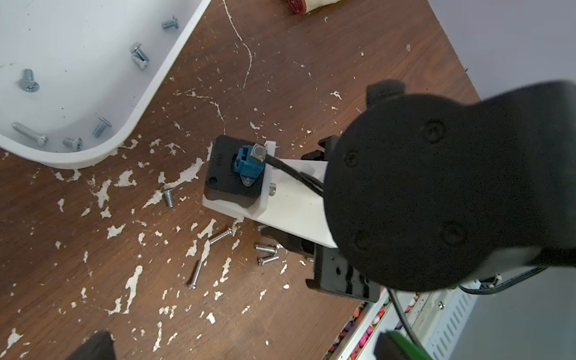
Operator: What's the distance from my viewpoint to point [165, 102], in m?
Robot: Around 0.262 metres.
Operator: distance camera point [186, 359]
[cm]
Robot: Approximately 23.0 centimetres.
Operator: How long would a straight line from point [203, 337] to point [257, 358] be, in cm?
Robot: Around 5.6 centimetres.
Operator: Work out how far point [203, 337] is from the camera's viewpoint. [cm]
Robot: 24.2 centimetres, roughly.
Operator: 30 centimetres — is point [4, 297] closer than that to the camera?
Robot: yes
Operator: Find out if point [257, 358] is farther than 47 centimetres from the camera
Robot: no
